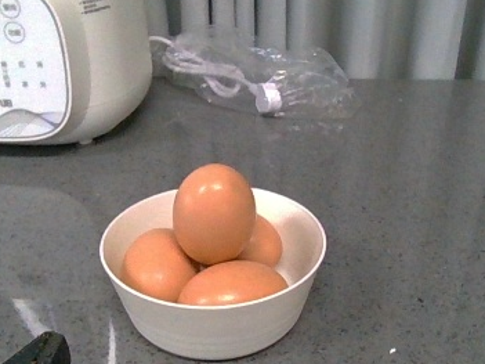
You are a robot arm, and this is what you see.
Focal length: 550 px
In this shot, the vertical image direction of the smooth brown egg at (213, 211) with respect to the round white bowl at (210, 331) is up.
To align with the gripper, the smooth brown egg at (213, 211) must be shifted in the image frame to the right.
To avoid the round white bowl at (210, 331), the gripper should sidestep right.
